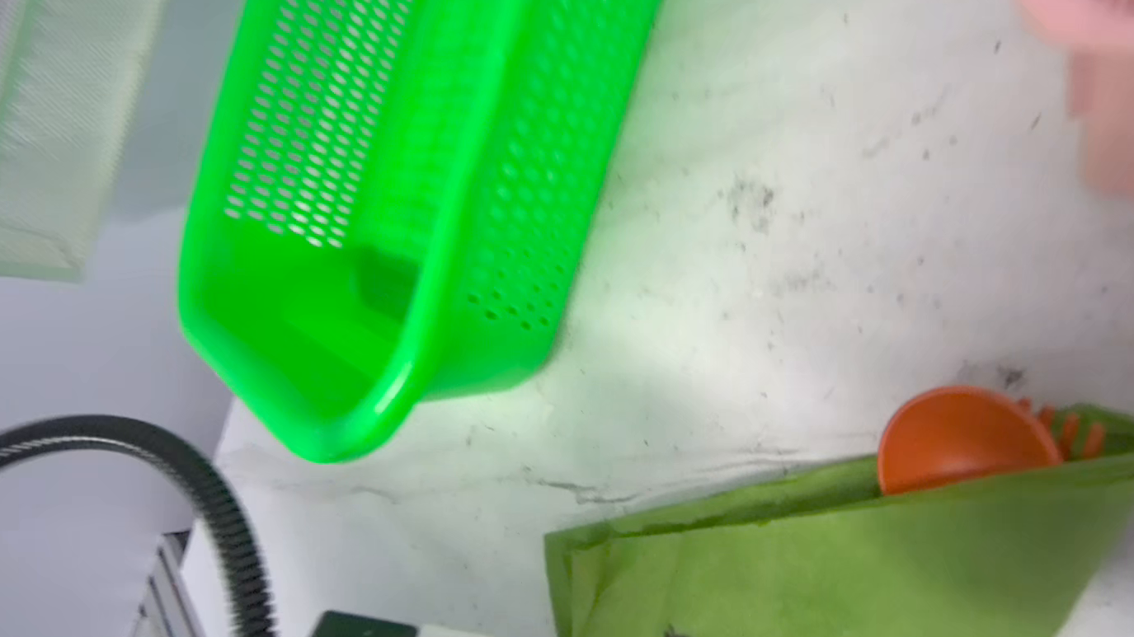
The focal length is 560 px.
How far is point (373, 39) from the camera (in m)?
0.362
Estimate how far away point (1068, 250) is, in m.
0.149
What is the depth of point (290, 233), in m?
0.354
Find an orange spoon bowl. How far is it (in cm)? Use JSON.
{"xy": [961, 433], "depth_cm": 14.5}
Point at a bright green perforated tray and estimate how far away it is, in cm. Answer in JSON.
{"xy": [449, 13], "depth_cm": 36.5}
